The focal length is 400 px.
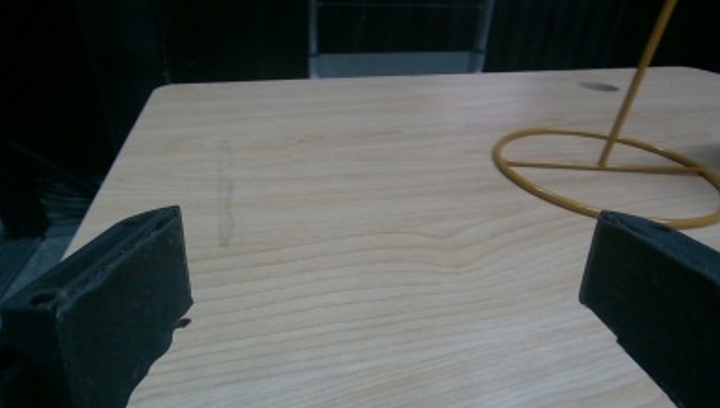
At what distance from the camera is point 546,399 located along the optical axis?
14.6 centimetres

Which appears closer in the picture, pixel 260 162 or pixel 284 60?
pixel 260 162

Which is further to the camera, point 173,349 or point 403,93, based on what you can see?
point 403,93

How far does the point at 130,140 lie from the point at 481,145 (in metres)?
0.299

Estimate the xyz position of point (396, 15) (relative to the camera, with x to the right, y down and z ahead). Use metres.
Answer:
(0.159, -0.837, 1.805)

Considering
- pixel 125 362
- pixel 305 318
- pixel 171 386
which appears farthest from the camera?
pixel 305 318

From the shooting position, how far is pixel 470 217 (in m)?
0.249

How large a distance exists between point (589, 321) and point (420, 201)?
11.9 cm

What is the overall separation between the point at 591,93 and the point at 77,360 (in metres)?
0.584

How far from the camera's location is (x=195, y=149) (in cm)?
32.4

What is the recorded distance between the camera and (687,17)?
1321 mm

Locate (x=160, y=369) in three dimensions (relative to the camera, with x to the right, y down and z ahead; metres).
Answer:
(-0.076, 0.063, 0.149)

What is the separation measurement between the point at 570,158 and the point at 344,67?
1529mm

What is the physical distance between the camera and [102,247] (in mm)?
69

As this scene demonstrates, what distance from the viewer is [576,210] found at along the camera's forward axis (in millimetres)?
260

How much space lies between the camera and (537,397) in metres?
0.147

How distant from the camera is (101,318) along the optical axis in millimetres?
60

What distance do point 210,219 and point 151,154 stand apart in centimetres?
11.7

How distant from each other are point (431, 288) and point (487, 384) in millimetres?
53

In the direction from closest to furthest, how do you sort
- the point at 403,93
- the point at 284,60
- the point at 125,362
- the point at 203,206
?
the point at 125,362 < the point at 203,206 < the point at 403,93 < the point at 284,60

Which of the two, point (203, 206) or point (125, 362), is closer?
point (125, 362)

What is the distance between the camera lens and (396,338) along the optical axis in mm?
167

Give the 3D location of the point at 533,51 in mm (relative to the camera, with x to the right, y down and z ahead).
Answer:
(959, -848, 2266)
